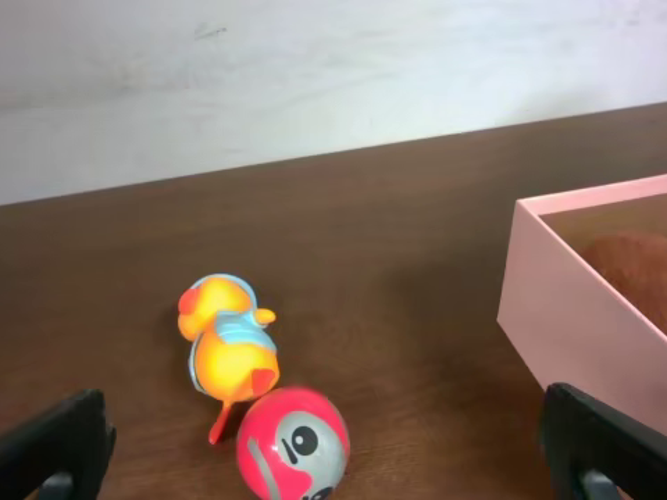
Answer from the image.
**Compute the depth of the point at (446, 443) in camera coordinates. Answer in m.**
~0.256 m.

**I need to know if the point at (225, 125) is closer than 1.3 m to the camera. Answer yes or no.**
Yes.

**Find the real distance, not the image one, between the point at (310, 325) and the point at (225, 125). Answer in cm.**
~33.5 cm.

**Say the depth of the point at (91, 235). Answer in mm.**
~493 mm.

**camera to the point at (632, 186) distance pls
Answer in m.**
~0.281 m.

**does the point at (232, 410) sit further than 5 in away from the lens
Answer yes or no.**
Yes.

